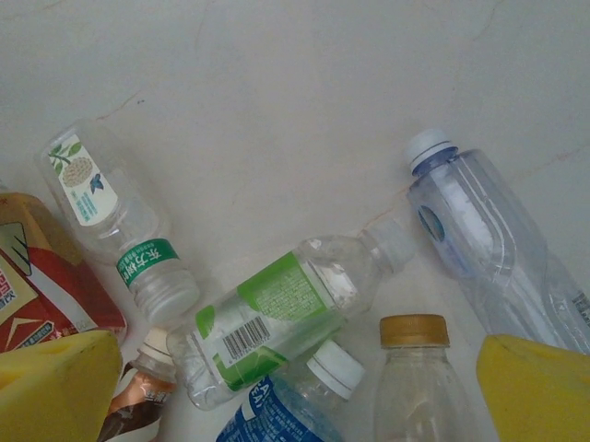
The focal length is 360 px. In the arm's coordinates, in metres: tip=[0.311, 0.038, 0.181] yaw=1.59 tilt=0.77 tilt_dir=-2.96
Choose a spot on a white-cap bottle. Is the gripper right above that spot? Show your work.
White-cap bottle: at (291, 404)
Going straight down, the gripper lands at: (330, 339)
Offset right in the image ≈ -0.021 m
Offset up in the image ≈ -0.034 m
Image right, in the arm's axes = (cos(yaw), sin(yaw)) = (cos(1.59), sin(1.59)) = (-0.019, 1.000)
Image up, in the arm's axes = (-sin(yaw), cos(yaw)) = (-1.000, -0.019)
Move = offset right × image right + offset up × image up = -0.021 × (-0.019, 1.000) + (-0.034) × (-1.000, -0.019) = (0.034, -0.020) m
New position = tip + move = (0.311, 0.038) + (0.034, -0.020) = (0.345, 0.018) m
Distance to move = √(0.034² + (-0.020)²) = 0.039 m
Lined up (within 0.02 m)? 0.039 ≥ 0.02, so no
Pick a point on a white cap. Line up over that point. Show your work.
White cap: at (336, 368)
Going straight down, the gripper lands at: (330, 339)
Offset right in the image ≈ 0.004 m
Offset up in the image ≈ -0.015 m
Image right, in the arm's axes = (cos(yaw), sin(yaw)) = (cos(1.59), sin(1.59)) = (-0.019, 1.000)
Image up, in the arm's axes = (-sin(yaw), cos(yaw)) = (-1.000, -0.019)
Move = offset right × image right + offset up × image up = 0.004 × (-0.019, 1.000) + (-0.015) × (-1.000, -0.019) = (0.015, 0.004) m
New position = tip + move = (0.311, 0.038) + (0.015, 0.004) = (0.326, 0.042) m
Distance to move = √(0.015² + 0.004²) = 0.016 m
Lined up before moving (within 0.02 m)? 0.016 < 0.02, so yes
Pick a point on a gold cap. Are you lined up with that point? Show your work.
Gold cap: at (404, 331)
Going straight down, the gripper lands at: (330, 339)
Offset right in the image ≈ 0.042 m
Offset up in the image ≈ 0.005 m
Image right, in the arm's axes = (cos(yaw), sin(yaw)) = (cos(1.59), sin(1.59)) = (-0.019, 1.000)
Image up, in the arm's axes = (-sin(yaw), cos(yaw)) = (-1.000, -0.019)
Move = offset right × image right + offset up × image up = 0.042 × (-0.019, 1.000) + 0.005 × (-1.000, -0.019) = (-0.006, 0.042) m
New position = tip + move = (0.311, 0.038) + (-0.006, 0.042) = (0.305, 0.080) m
Distance to move = √((-0.006)² + 0.042²) = 0.042 m
Lined up (within 0.02 m)? 0.042 ≥ 0.02, so no
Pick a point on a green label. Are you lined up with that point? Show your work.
Green label: at (150, 252)
Going straight down, the gripper lands at: (330, 339)
Offset right in the image ≈ -0.120 m
Offset up in the image ≈ 0.055 m
Image right, in the arm's axes = (cos(yaw), sin(yaw)) = (cos(1.59), sin(1.59)) = (-0.019, 1.000)
Image up, in the arm's axes = (-sin(yaw), cos(yaw)) = (-1.000, -0.019)
Move = offset right × image right + offset up × image up = -0.120 × (-0.019, 1.000) + 0.055 × (-1.000, -0.019) = (-0.053, -0.121) m
New position = tip + move = (0.311, 0.038) + (-0.053, -0.121) = (0.258, -0.083) m
Distance to move = √((-0.053)² + (-0.121)²) = 0.132 m
Lined up (within 0.02 m)? 0.132 ≥ 0.02, so no
